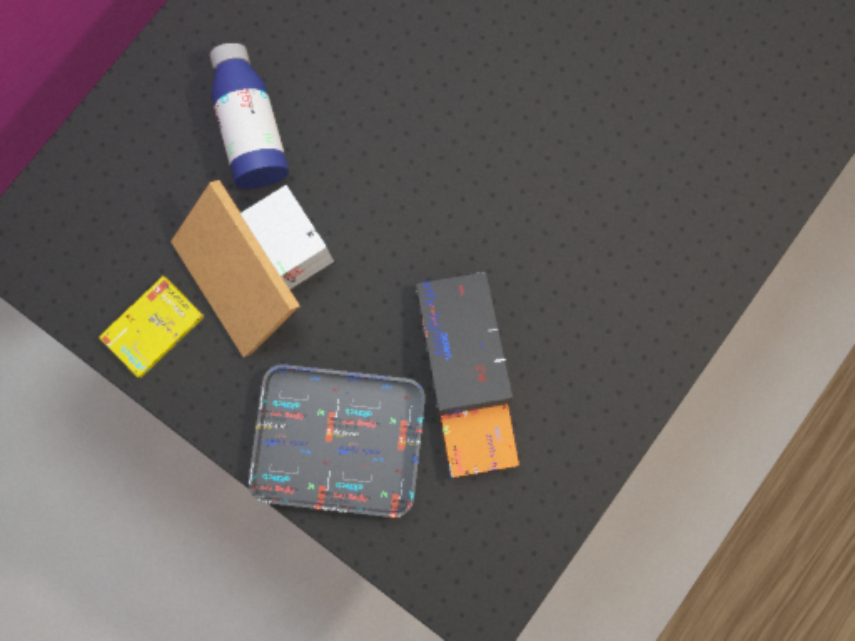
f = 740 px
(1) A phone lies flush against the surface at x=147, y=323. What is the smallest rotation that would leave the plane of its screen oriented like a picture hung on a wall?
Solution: 90°
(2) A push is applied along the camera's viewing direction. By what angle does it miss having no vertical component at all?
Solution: 83°
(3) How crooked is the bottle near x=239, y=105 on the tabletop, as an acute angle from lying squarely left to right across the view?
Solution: 74°
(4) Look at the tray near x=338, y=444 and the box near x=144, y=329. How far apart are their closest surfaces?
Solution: 0.072 m
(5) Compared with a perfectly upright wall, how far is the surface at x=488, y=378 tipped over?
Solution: 77°
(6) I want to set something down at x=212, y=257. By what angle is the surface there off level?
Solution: 47°
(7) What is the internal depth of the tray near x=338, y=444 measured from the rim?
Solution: 0.015 m
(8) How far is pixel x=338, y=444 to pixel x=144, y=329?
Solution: 0.181 m
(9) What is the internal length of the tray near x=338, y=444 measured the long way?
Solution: 0.123 m
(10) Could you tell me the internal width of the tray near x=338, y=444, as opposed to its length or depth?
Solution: 0.102 m
